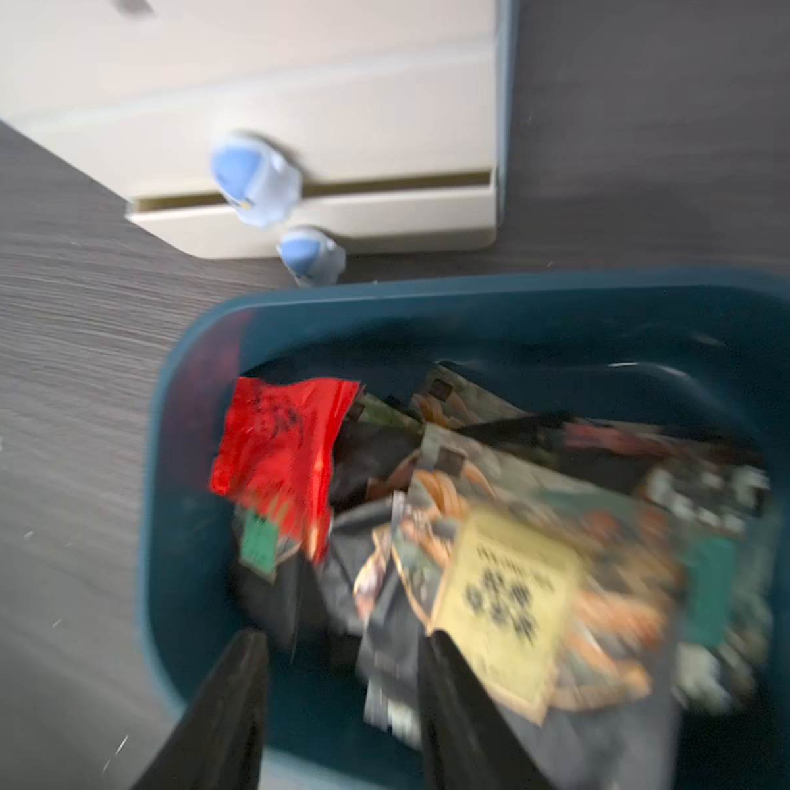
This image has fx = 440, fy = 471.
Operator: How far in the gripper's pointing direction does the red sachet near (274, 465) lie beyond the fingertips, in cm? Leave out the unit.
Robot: 8.8
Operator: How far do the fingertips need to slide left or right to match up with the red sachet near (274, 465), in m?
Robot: left by 0.034
